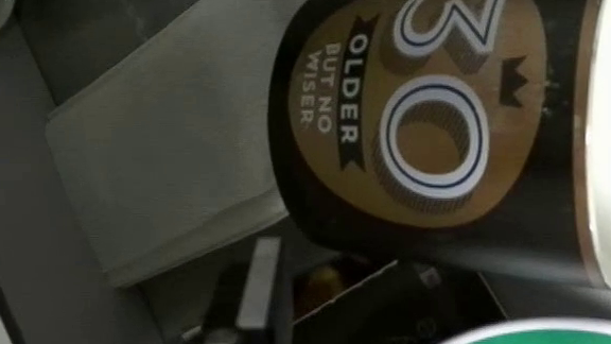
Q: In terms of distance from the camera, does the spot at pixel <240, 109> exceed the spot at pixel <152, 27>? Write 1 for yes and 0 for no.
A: 0
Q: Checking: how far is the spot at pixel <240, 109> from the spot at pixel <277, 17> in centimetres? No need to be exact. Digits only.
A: 4
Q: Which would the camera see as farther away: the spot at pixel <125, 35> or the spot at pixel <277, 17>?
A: spot at pixel <125, 35>
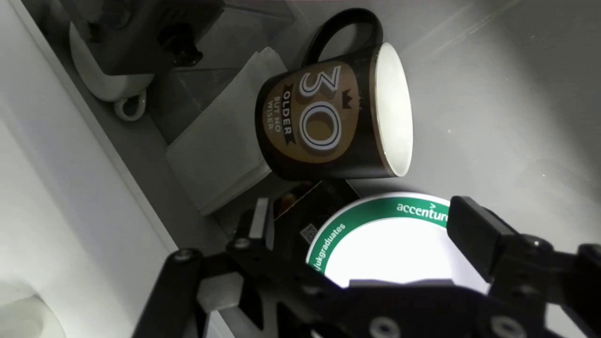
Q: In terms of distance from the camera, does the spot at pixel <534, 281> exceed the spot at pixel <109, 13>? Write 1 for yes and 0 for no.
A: 0
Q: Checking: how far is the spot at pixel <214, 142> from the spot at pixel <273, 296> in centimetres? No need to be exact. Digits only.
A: 27
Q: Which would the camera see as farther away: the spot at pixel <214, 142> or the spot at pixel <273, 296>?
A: spot at pixel <214, 142>
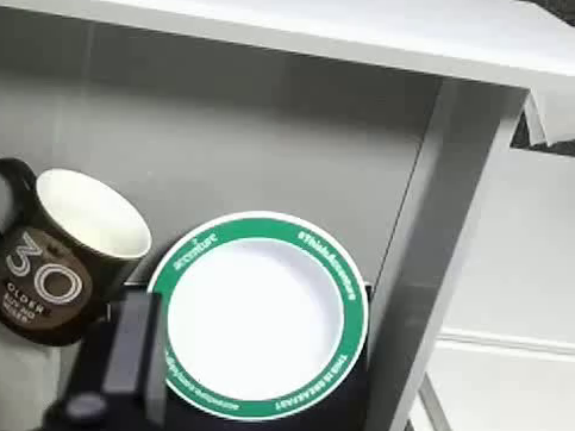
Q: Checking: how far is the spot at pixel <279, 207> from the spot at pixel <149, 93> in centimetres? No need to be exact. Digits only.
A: 13
